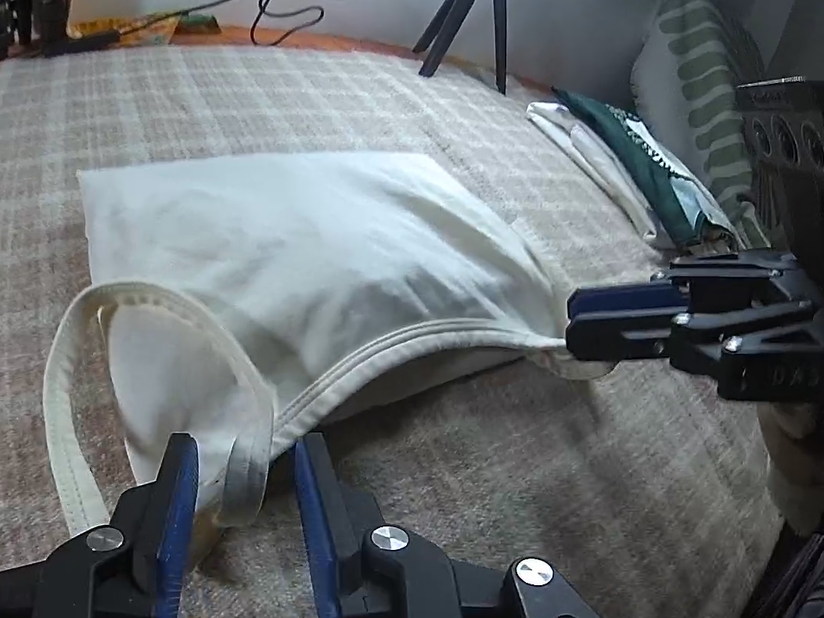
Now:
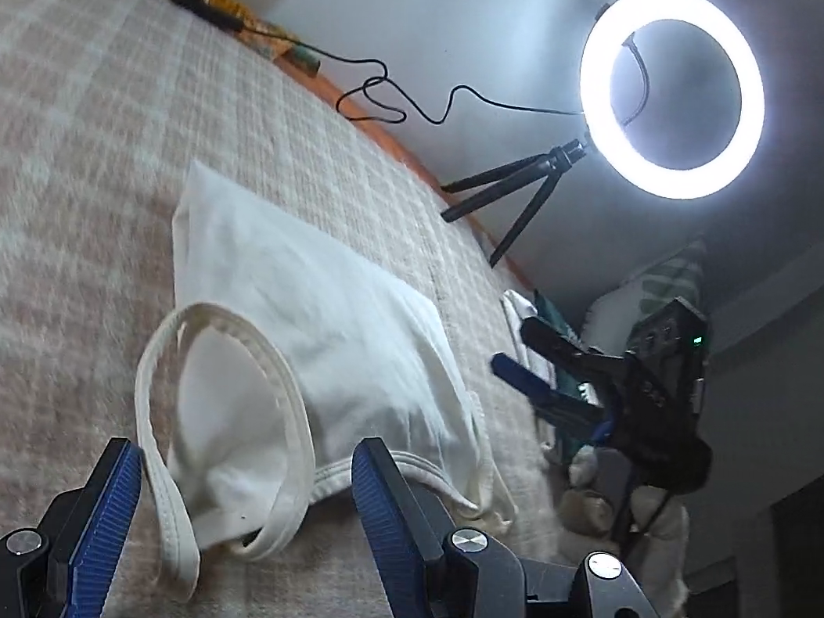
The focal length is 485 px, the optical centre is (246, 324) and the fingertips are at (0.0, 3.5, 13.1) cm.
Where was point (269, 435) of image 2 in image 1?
[223, 381]
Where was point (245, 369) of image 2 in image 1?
[167, 330]
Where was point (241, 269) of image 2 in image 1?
[138, 239]
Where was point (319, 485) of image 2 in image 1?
[308, 409]
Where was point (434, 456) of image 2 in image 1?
[476, 309]
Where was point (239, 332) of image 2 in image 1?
[146, 296]
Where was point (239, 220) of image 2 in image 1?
[130, 197]
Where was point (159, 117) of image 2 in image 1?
[54, 158]
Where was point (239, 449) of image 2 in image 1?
[197, 410]
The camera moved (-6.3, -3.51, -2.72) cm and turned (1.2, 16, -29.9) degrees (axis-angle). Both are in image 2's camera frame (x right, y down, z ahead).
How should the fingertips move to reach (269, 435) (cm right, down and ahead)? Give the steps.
Match in image 1: (223, 381)
Lens distortion: small
With the camera's turn undone = (223, 381) rotated by (-1.2, -16, 29.9) degrees = (57, 338)
Disparity in x = 57 - 269 = -212 px
Pixels from centre = 57 - 246 = -189 px
Depth = (focal length × move right - pixels from centre × move ahead) / disparity = (485 × (-6.3) - (-189) × (-2.72)) / (-212) = (-3055.5 - 514.08) / (-212) = -3569.58 / (-212) = 16.8 cm
Right of the camera = (x - centre x) × depth / focal length = (269 - 246) × 16.8 / 485 = 0.8 cm
Down from the camera = (y - centre y) × depth / focal length = (435 - 324) × 16.8 / 485 = 3.8 cm
Offset = (right, down, depth) - fingertips = (0.8, 3.8, 16.8) - (0.0, 3.5, 13.1) = (0.8, 0.3, 3.7) cm
Would the fingertips close on that exact spot? no
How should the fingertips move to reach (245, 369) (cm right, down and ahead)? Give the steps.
Match in image 1: (167, 330)
Lens distortion: small
With the camera's turn undone = (167, 330) rotated by (-1.2, -16, 29.9) degrees = (30, 260)
Disparity in x = 30 - 245 = -215 px
Pixels from centre = 30 - 246 = -216 px
Depth = (focal length × move right - pixels from centre × move ahead) / disparity = (485 × (-6.3) - (-216) × (-2.72)) / (-215) = (-3055.5 - 587.52) / (-215) = -3643.02 / (-215) = 16.9 cm
Right of the camera = (x - centre x) × depth / focal length = (245 - 246) × 16.9 / 485 = 0.0 cm
Down from the camera = (y - centre y) × depth / focal length = (369 - 324) × 16.9 / 485 = 1.6 cm
Offset = (right, down, depth) - fingertips = (0.0, 1.6, 16.9) - (0.0, 3.5, 13.1) = (0.0, -1.9, 3.8) cm
Would the fingertips close on that exact spot? no
